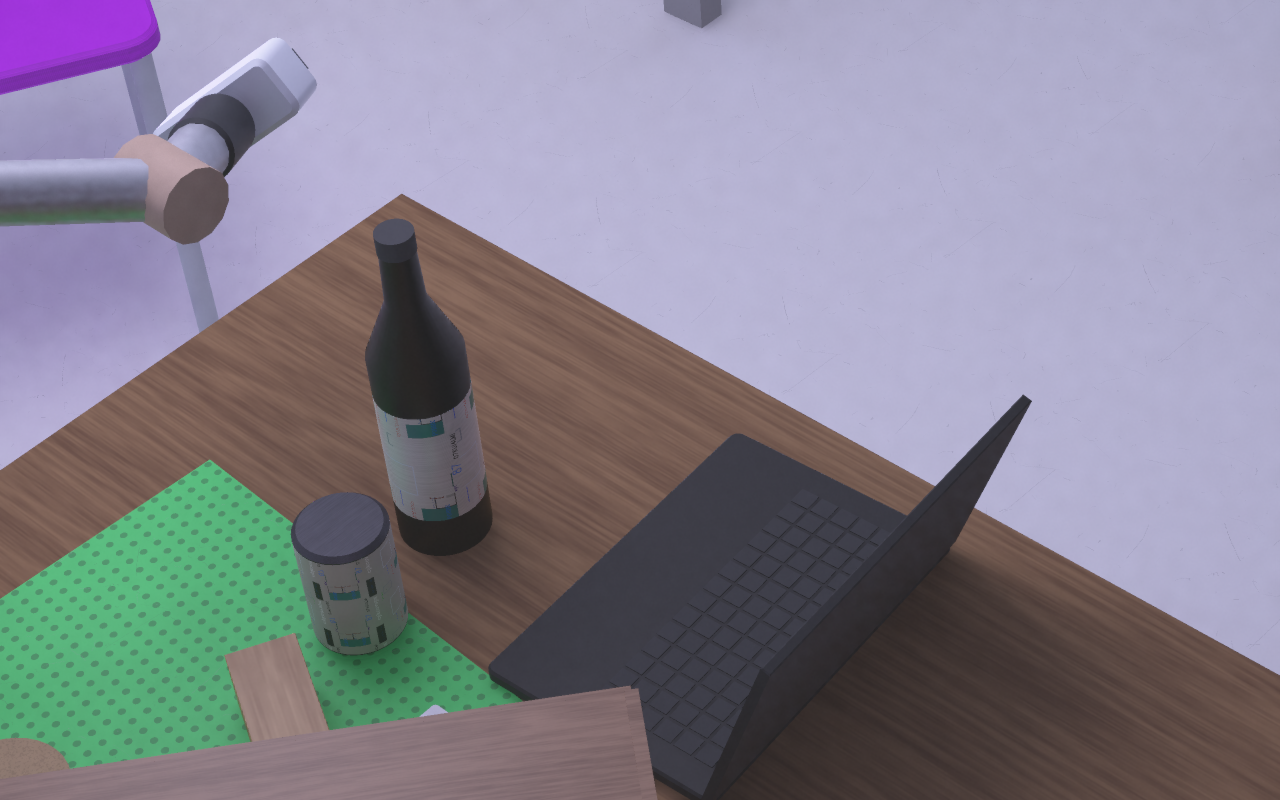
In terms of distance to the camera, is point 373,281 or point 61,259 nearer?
point 373,281

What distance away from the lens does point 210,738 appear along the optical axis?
1.778 m

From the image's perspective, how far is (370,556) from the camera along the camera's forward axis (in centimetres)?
176.1

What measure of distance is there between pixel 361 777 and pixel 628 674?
1.166 ft

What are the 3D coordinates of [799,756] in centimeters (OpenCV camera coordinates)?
(11.5, 25.8, 173.0)

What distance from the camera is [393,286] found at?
1.739 metres

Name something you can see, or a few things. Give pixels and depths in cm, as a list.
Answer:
- laptop (741, 601): 182.3 cm
- bottle (425, 407): 179.0 cm

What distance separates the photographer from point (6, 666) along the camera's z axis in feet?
6.053

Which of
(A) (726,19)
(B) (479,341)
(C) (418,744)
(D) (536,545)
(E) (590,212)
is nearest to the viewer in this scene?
(C) (418,744)

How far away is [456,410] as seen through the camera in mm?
1808

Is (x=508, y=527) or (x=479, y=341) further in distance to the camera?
(x=479, y=341)

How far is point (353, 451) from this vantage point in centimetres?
199.5

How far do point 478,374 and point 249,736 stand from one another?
439 mm

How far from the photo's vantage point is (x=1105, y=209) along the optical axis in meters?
3.110

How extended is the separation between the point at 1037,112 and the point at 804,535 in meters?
1.545

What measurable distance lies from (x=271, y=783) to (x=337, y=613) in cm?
33.5

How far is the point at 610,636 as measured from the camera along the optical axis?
5.932 feet

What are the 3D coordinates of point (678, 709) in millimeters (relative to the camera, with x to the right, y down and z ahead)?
(28, 226, 1751)
